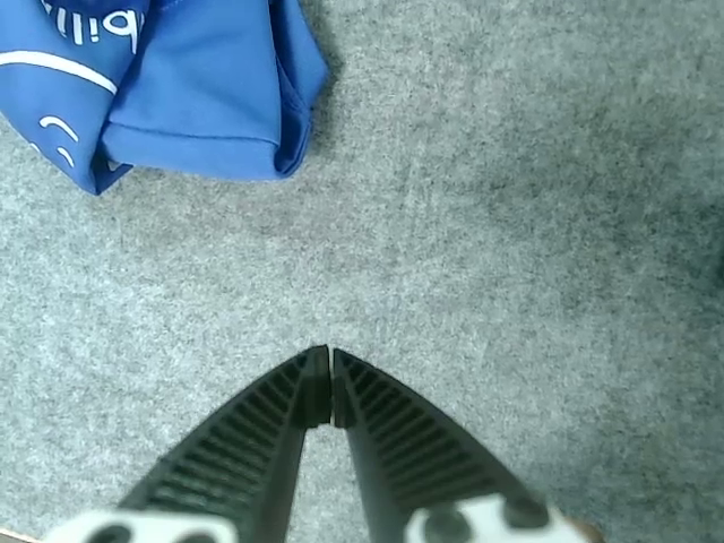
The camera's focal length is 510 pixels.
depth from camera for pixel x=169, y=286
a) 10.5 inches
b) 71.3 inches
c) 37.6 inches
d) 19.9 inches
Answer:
a
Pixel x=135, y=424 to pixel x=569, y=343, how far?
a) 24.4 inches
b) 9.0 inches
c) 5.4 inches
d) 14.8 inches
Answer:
b
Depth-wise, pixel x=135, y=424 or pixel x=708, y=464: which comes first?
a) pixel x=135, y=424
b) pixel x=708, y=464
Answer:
b
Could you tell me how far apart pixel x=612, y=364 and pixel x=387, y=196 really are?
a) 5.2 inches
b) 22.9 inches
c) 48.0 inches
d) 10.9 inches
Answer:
a
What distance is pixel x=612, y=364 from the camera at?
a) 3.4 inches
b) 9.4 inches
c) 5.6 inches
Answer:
b
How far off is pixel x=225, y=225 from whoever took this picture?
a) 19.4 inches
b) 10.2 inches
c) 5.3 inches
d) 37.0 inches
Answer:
b
